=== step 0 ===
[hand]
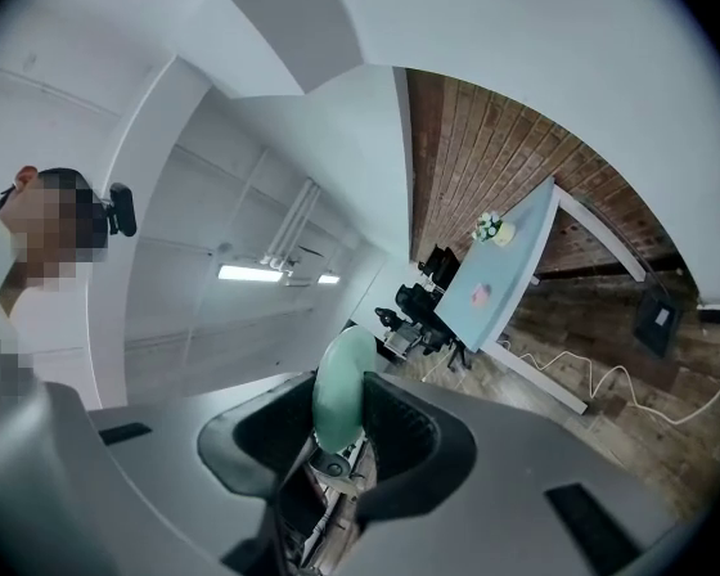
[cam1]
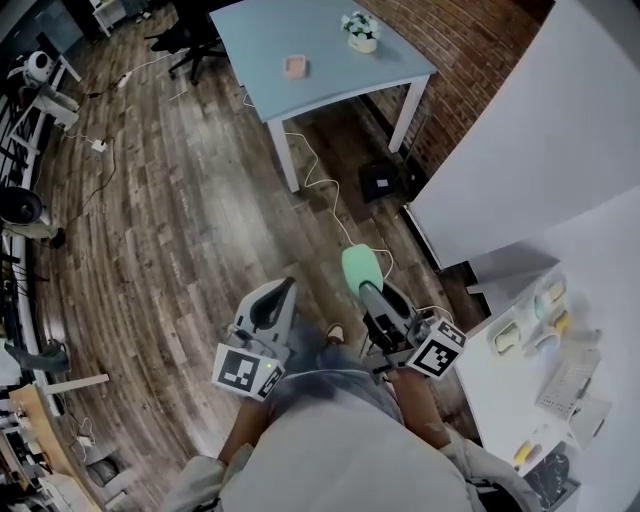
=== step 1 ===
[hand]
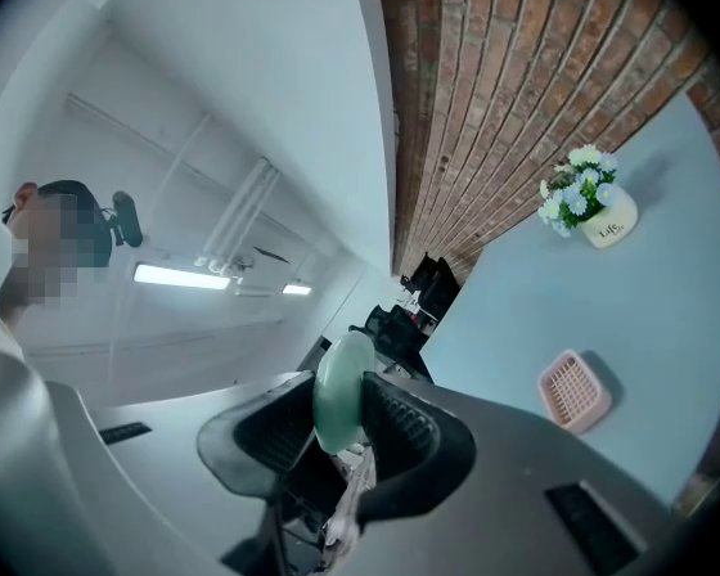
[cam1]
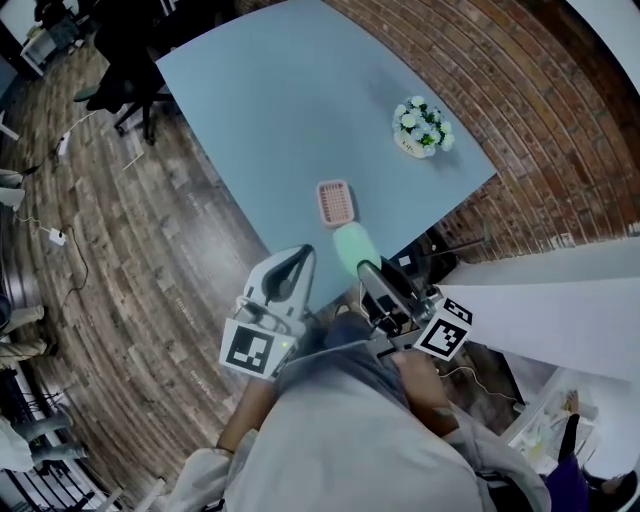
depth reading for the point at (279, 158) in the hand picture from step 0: 1.90 meters
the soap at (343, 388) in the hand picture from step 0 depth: 0.10 meters
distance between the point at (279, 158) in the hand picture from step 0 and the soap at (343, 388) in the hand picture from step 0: 2.56 meters
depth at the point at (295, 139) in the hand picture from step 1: 0.93 meters
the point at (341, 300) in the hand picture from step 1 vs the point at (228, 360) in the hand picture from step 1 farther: the point at (341, 300) in the hand picture from step 1
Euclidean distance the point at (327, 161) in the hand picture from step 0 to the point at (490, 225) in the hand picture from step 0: 1.35 meters
